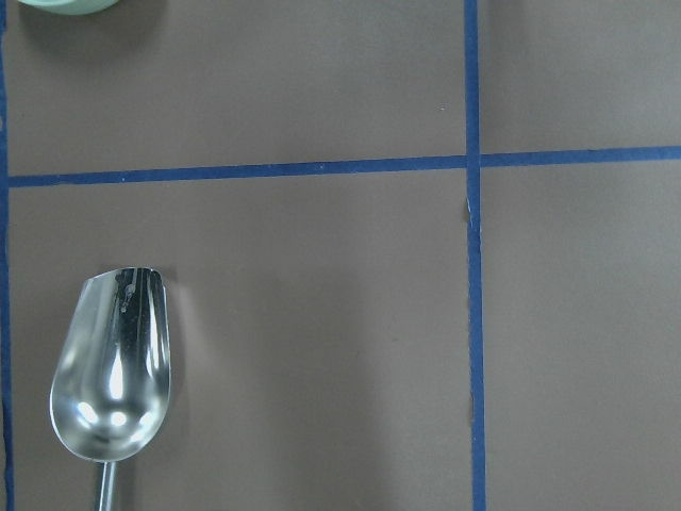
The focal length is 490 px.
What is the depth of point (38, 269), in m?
0.426
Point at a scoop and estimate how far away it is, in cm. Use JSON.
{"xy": [110, 396], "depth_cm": 38.6}
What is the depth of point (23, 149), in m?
0.425
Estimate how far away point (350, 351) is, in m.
0.393
